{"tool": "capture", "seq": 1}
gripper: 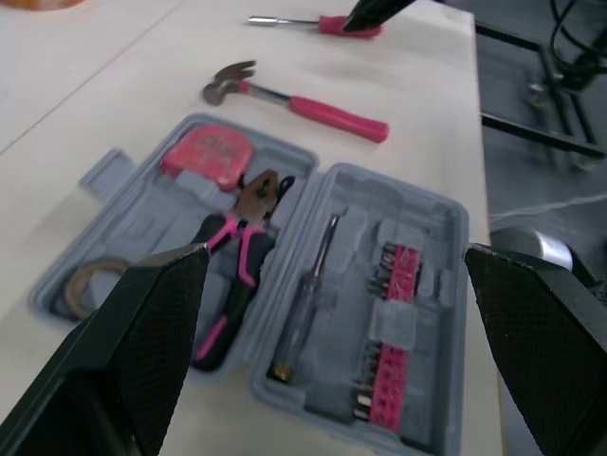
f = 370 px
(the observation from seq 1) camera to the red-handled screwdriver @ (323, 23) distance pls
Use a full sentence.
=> In camera coordinates, the red-handled screwdriver @ (323, 23) has a depth of 46.4 cm.
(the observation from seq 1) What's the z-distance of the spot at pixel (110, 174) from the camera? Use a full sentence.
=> The depth of the spot at pixel (110, 174) is 25.0 cm.
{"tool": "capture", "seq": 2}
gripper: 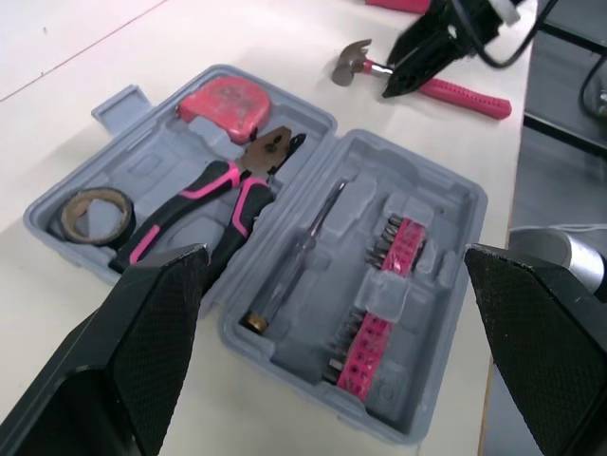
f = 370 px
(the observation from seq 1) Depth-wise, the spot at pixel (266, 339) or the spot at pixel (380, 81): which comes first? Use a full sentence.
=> Between the spot at pixel (266, 339) and the spot at pixel (380, 81), the one that comes first in depth is the spot at pixel (266, 339).
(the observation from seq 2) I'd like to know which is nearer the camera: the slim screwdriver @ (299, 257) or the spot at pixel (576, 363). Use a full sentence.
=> When the slim screwdriver @ (299, 257) and the spot at pixel (576, 363) are compared by distance to the camera, the closer is the spot at pixel (576, 363).
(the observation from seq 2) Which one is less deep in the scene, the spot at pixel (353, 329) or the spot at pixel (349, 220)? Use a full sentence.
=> Of the two, the spot at pixel (353, 329) and the spot at pixel (349, 220), the one nearest the camera is the spot at pixel (353, 329).
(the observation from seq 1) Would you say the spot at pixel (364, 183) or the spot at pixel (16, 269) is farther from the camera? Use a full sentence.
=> Given the spot at pixel (364, 183) and the spot at pixel (16, 269), the farther one from the lens is the spot at pixel (364, 183).
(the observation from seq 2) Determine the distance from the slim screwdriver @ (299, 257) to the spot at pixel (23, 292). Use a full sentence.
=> Measured in 3D, the distance from the slim screwdriver @ (299, 257) to the spot at pixel (23, 292) is 15.1 cm.
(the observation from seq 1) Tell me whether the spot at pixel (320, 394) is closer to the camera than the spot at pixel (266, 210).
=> yes
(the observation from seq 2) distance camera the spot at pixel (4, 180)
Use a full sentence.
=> The spot at pixel (4, 180) appears at a camera distance of 23.1 cm.
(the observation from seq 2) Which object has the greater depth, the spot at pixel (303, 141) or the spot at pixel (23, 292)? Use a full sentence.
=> When the spot at pixel (303, 141) and the spot at pixel (23, 292) are compared by camera distance, the farther is the spot at pixel (303, 141).
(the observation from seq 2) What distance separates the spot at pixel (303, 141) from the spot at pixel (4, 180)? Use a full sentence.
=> The distance separating the spot at pixel (303, 141) and the spot at pixel (4, 180) is roughly 19.6 cm.
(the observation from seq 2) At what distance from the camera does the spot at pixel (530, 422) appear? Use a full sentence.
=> Along the camera's viewing axis, the spot at pixel (530, 422) is 7.3 cm out.
